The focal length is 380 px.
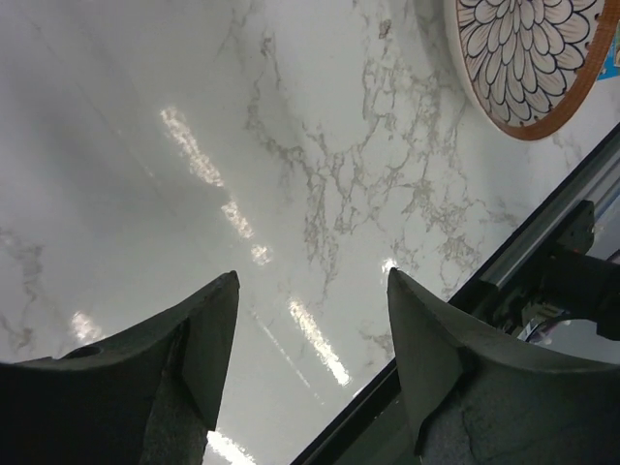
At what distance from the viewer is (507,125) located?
265 mm

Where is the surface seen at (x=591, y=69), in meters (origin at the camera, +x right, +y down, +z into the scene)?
(0.221, -0.132, 0.301)

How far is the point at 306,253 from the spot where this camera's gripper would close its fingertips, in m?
0.087

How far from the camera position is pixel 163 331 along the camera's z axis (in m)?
0.088

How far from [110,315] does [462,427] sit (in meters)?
0.166

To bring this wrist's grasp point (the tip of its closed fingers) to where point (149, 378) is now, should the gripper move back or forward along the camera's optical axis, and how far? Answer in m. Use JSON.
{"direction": "back", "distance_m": 0.077}

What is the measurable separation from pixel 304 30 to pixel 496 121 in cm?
14.1

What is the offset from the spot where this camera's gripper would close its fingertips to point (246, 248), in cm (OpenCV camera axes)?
(-3.7, -1.0, 6.2)

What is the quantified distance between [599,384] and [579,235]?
1.558ft

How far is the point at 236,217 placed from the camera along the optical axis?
20.3 cm

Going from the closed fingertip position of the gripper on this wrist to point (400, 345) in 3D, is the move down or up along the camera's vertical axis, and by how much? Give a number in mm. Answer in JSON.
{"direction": "down", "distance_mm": 19}

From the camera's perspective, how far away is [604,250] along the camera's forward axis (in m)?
0.502

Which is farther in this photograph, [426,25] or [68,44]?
[426,25]

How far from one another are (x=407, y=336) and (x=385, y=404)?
9.34 inches

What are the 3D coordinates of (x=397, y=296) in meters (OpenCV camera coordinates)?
(0.029, 0.022, 0.134)

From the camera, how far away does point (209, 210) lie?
0.194 meters

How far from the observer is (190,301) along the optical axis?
4.36 inches

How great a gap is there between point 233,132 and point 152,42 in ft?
0.169

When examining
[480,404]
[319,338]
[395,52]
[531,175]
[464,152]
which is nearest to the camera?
[480,404]

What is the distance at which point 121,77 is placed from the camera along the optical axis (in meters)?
0.157

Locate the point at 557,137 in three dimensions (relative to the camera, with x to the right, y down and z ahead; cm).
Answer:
(23.6, -9.5, 36.7)

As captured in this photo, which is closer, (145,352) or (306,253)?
(145,352)

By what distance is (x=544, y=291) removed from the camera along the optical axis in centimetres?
39.2

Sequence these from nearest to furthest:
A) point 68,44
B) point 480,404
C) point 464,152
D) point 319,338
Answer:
point 480,404 < point 68,44 < point 319,338 < point 464,152

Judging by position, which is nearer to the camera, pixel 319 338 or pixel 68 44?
pixel 68 44

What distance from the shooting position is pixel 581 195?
431 millimetres
